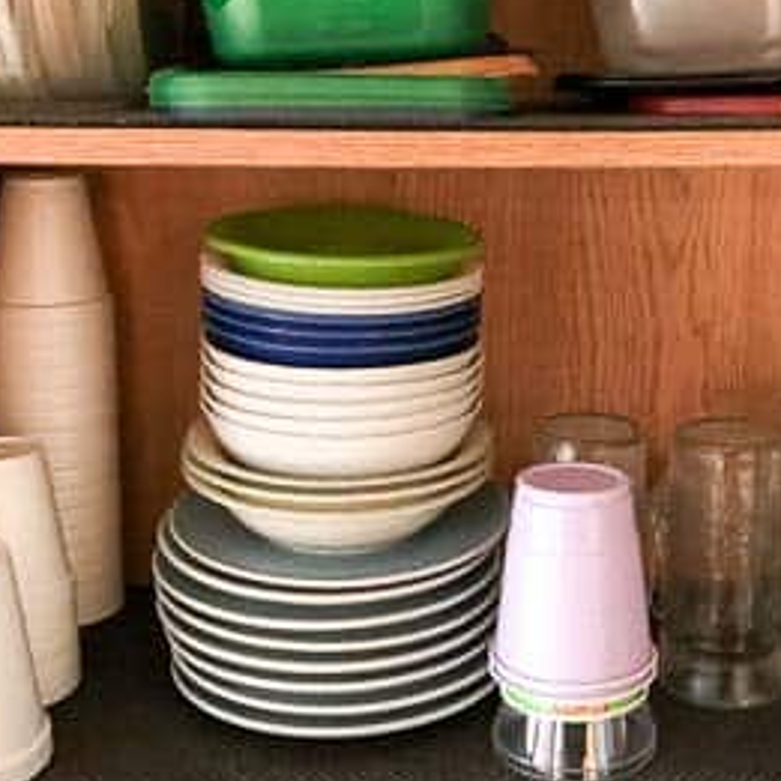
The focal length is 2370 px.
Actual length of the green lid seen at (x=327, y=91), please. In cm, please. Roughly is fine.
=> 17 cm
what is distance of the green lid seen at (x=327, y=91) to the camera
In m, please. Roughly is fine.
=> 1.12 m
